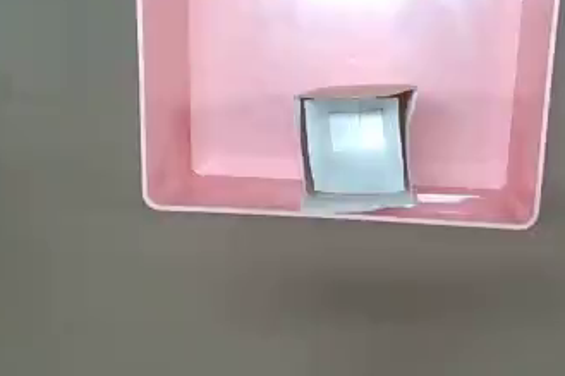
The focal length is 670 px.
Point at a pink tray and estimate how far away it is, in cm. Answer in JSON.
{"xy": [268, 0], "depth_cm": 59.9}
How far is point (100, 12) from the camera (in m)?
0.609
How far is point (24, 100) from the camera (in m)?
0.632
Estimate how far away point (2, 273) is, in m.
0.674
